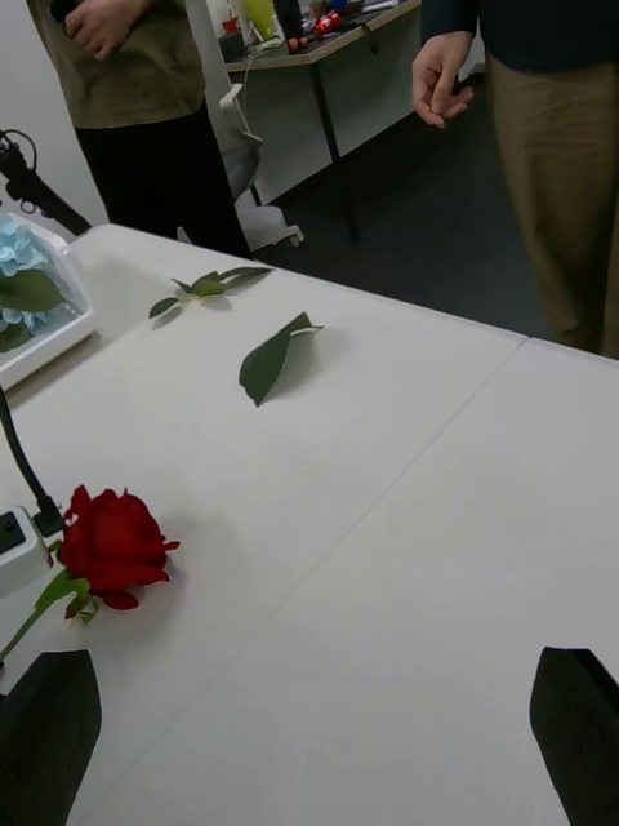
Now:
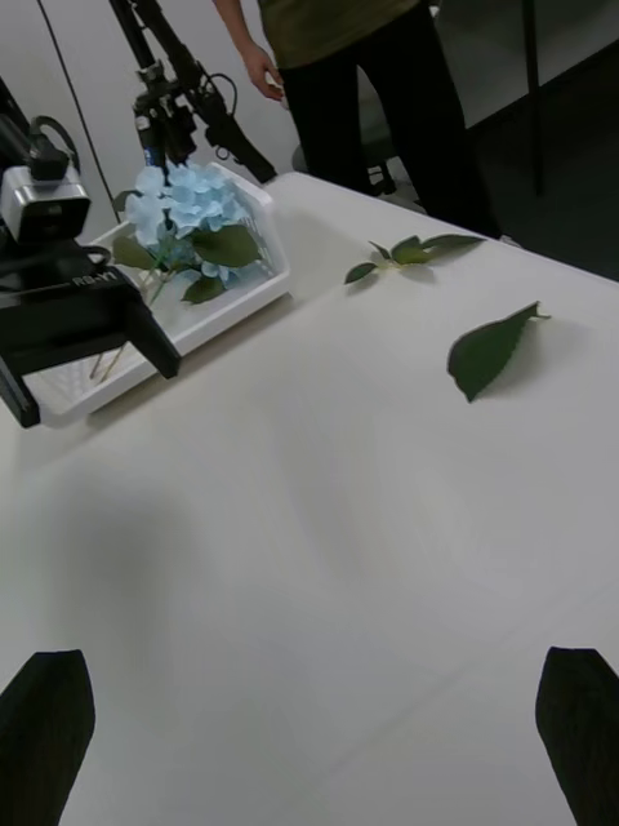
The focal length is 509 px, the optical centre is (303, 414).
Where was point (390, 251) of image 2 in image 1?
[191, 285]
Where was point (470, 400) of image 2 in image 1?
[257, 405]
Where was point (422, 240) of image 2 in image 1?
[219, 273]
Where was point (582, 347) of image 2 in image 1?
[347, 348]
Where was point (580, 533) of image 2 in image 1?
[346, 498]
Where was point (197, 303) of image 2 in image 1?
[4, 351]
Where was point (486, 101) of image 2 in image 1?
[300, 167]
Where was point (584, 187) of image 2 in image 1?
[389, 237]
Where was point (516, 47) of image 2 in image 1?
[318, 122]
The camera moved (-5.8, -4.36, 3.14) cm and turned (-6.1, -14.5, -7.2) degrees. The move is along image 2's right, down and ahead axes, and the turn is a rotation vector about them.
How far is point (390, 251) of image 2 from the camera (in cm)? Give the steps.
Match in image 1: (191, 285)
Lens distortion: small
With the camera's turn undone = (191, 285) rotated by (6.1, 14.5, 7.2) degrees = (340, 223)
Disparity in x = 340 − 390 = -50 px
Pixels from centre = 340 − 303 = 37 px
Depth = (focal length × move right − pixels from centre × move ahead) ÷ disparity = (509 × (-5.8) − 37 × 3.14) ÷ (-50) = (-2952.2 − 116.18) ÷ (-50) = -3068.38 ÷ (-50) = 61.4 cm
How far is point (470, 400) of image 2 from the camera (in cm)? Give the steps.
Match in image 1: (257, 405)
Lens distortion: small
With the camera's turn undone = (257, 405) rotated by (6.1, 14.5, 7.2) degrees = (392, 352)
Disparity in x = 392 − 470 = -78 px
Pixels from centre = 392 − 303 = 89 px
Depth = (focal length × move right − pixels from centre × move ahead) ÷ disparity = (509 × (-5.8) − 89 × 3.14) ÷ (-78) = (-2952.2 − 279.46) ÷ (-78) = -3231.66 ÷ (-78) = 41.4 cm
